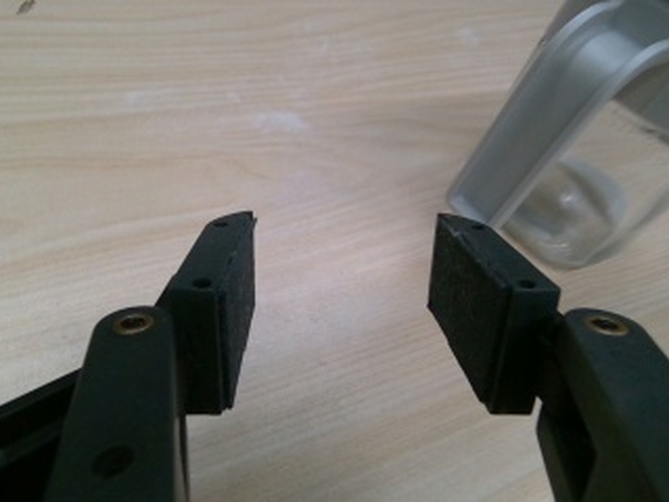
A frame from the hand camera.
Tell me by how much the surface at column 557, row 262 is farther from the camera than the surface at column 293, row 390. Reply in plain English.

Depth difference is 5.6 cm.

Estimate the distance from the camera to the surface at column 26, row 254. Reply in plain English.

It's about 14.4 cm away.

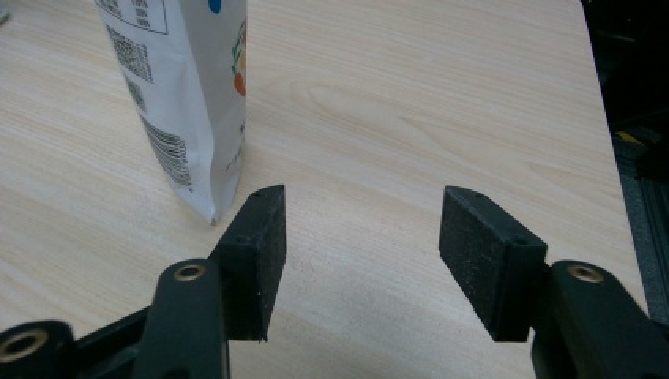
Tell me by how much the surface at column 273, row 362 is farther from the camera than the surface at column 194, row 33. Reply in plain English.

Depth difference is 2.2 cm.

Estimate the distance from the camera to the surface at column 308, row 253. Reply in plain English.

It's about 16.4 cm away.

